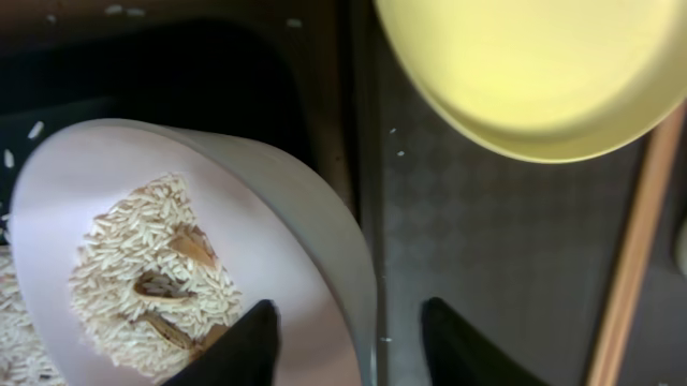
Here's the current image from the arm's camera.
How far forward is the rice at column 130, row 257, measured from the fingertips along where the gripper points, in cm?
2.7 centimetres.

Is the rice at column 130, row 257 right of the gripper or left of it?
Left.

